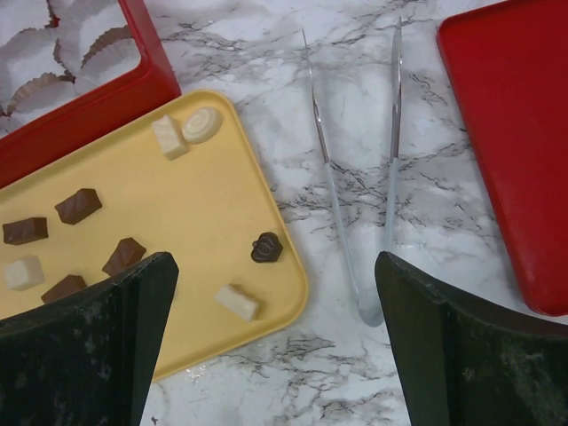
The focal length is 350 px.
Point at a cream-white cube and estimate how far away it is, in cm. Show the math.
Location: (24, 274)
Endpoints: (18, 259), (28, 288)
Size in pixels = √((28 - 18)² + (288 - 259)²) = 31 px
Real size ≈ 2.8 cm
Distance = focal length · real size / size in pixels = 350 · 2.8 / 31 = 31.6 cm
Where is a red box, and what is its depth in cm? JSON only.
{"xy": [135, 93], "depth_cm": 28.9}
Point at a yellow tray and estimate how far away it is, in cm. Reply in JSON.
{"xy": [200, 206], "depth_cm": 31.2}
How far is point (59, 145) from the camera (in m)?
0.312
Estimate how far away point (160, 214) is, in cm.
31.7
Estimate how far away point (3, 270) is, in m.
0.334
